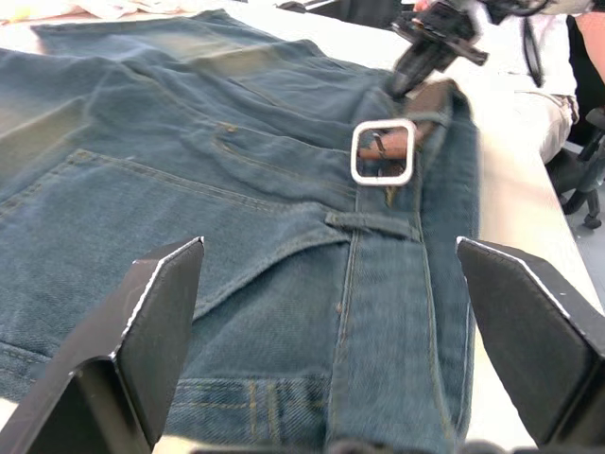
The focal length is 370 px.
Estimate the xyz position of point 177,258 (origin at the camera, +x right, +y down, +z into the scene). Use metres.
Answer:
(-0.027, 0.007, 0.082)

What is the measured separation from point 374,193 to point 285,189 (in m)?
0.061

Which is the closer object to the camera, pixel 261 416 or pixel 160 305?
pixel 160 305

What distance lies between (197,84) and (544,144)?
2.936 ft

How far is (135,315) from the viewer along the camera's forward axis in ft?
0.210

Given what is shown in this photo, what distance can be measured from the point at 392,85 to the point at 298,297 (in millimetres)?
257

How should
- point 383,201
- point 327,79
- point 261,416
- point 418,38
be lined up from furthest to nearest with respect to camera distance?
point 327,79 → point 418,38 → point 383,201 → point 261,416

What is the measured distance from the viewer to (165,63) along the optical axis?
0.400m

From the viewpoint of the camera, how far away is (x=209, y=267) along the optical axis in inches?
7.86

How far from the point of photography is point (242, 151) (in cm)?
28.1

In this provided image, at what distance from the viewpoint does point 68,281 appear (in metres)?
0.188

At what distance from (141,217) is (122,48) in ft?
0.990

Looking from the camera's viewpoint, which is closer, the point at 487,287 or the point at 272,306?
the point at 487,287

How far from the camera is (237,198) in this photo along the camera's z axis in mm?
244

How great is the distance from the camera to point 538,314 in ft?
0.224

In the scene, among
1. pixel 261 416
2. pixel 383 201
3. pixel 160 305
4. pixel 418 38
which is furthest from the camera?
pixel 418 38

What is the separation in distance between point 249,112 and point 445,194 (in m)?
0.185

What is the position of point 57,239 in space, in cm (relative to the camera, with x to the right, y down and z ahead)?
(-13.8, 0.8, 20.8)

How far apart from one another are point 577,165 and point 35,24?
1.229 m

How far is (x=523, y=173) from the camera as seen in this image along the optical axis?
0.323 m

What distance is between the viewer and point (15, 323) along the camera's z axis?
6.69 inches

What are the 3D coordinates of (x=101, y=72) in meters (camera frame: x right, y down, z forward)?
(-0.186, -0.143, 0.345)

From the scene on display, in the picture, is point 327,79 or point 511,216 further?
point 327,79
